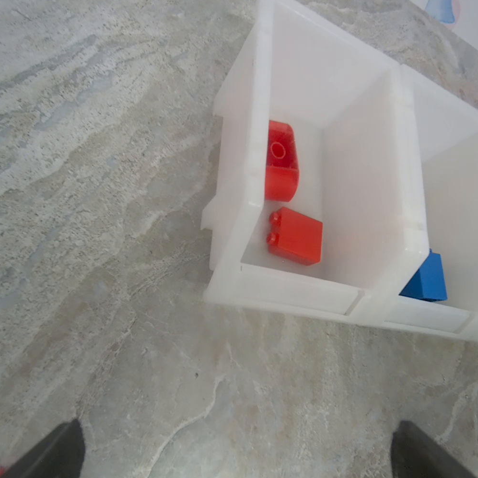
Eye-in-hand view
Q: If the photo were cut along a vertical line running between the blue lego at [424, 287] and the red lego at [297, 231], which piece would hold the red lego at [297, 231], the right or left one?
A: left
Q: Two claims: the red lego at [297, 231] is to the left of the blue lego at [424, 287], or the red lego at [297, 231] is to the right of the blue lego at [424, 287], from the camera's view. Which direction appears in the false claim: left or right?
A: right
